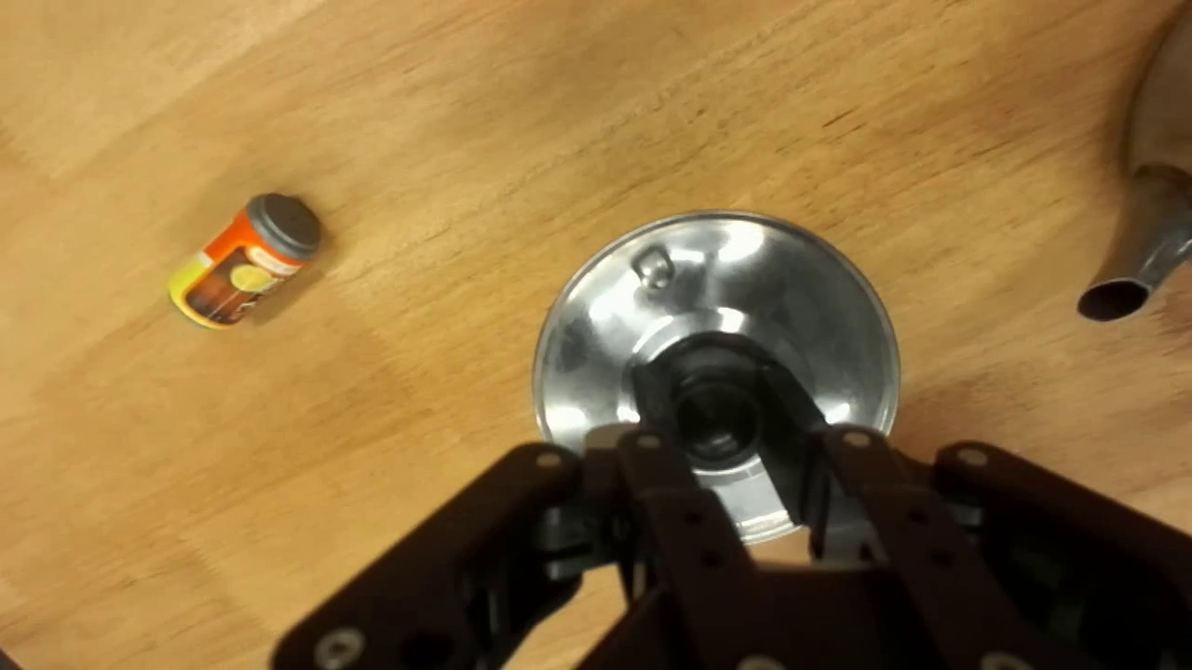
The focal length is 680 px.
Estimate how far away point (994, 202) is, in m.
0.24
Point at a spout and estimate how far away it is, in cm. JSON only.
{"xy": [1152, 247], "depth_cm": 19.7}
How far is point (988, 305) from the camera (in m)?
0.26
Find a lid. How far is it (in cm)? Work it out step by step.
Position in the image: (713, 271)
Opposite edges: (539, 337), (887, 316)
Size in pixels = √((887 − 539)² + (337 − 316)²) = 349 px
True size ≈ 8.5 cm
Distance from the camera = focal length × true size ÷ size in pixels = 680 × 8.5 ÷ 349 = 16.6 cm
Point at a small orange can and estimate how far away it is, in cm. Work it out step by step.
Position in the image: (263, 247)
Opposite edges: (190, 317), (305, 205)
Size in pixels = √((305 − 190)² + (317 − 205)²) = 161 px
True size ≈ 5.9 cm
Distance from the camera = focal length × true size ÷ size in pixels = 680 × 5.9 ÷ 161 = 24.9 cm
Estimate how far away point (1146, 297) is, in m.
0.20
